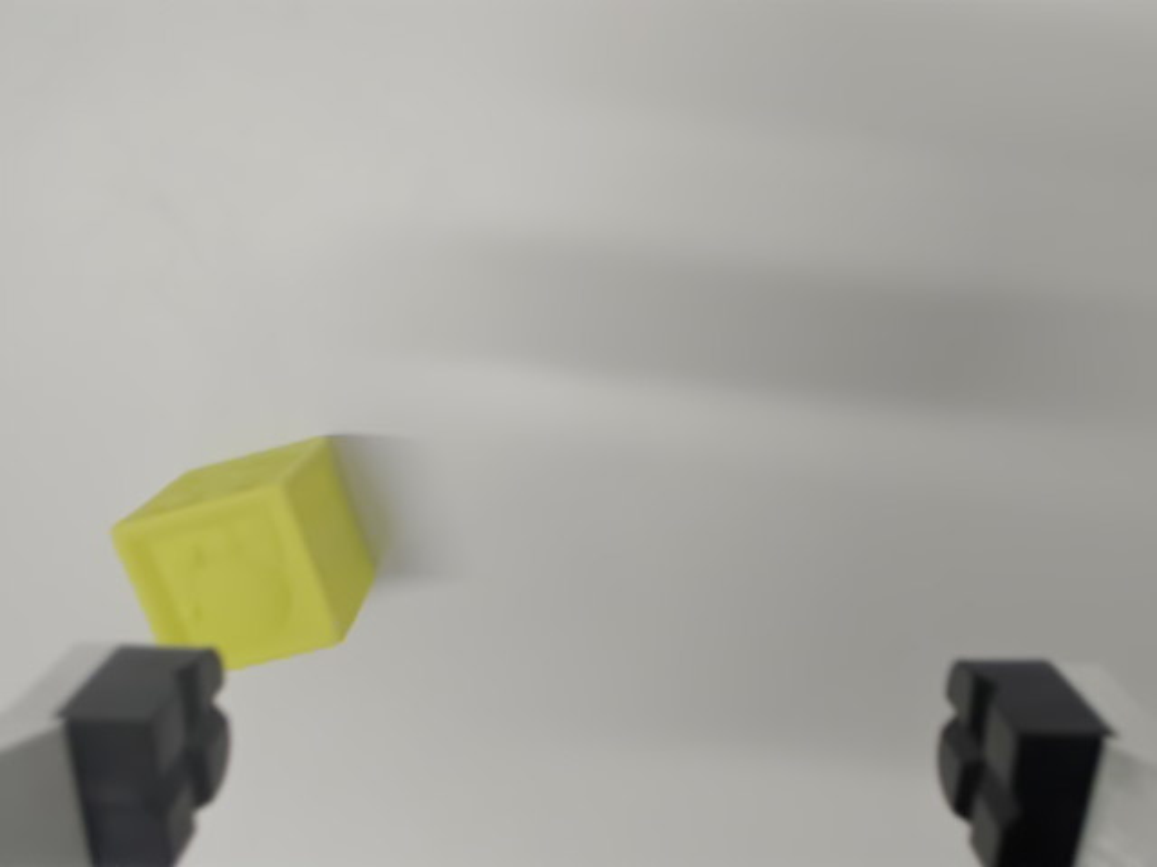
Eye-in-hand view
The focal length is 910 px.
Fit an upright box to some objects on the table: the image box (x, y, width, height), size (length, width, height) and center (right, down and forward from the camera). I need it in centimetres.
1. yellow cube: [112, 437, 262, 231]; [5.6, 5.5, 5.4]; [-10.3, 3.7, 29.9] cm

